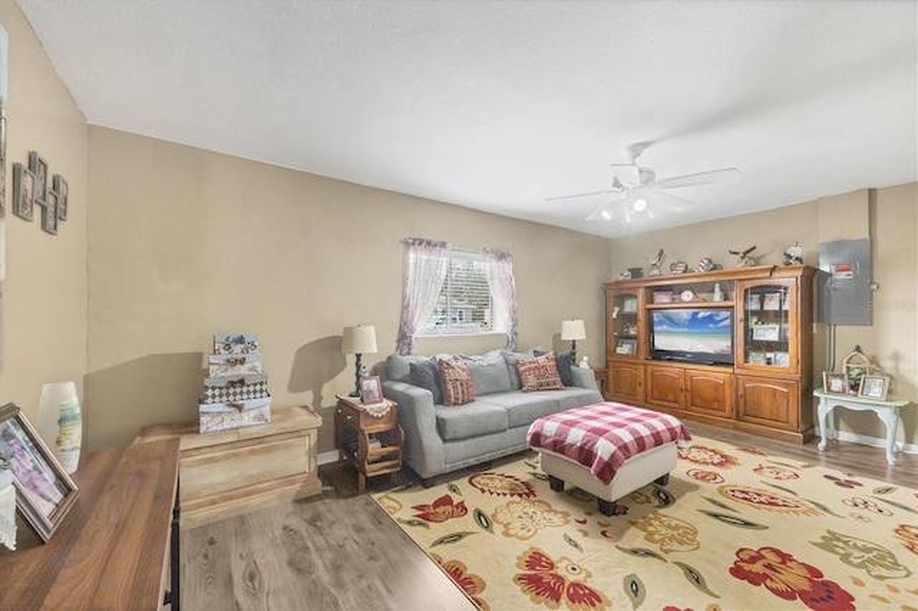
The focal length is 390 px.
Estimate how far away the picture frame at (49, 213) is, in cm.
191.9
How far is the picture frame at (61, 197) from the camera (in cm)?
208.4
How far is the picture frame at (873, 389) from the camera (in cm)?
362.3
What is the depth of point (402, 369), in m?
3.637
